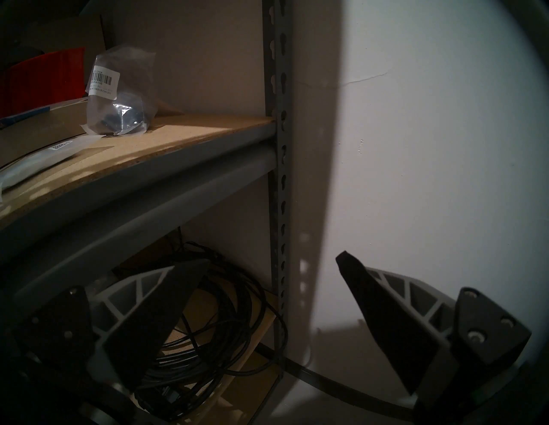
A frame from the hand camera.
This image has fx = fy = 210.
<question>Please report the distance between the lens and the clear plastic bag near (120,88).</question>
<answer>approx. 179 millimetres</answer>
